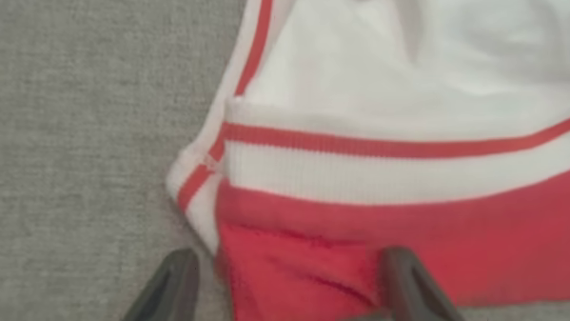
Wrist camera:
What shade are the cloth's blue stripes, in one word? Red
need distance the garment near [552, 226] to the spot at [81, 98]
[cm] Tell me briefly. Straight line: 12.3 cm.
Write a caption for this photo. A robot gripper reaches toward red and white fabric lying on a grey woven surface.
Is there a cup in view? No, there's no cup.
